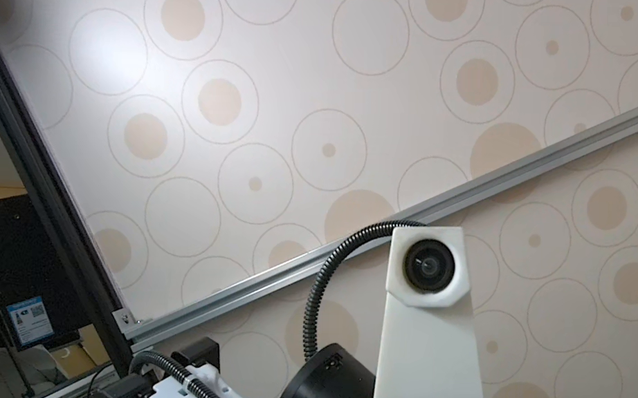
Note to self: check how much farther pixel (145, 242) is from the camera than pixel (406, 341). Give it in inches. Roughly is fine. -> Pixel (145, 242) sits 21 inches further back.
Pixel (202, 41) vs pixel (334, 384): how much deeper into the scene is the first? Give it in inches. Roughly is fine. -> That's about 17 inches.
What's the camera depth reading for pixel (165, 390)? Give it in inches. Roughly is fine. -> Roughly 15 inches from the viewpoint.
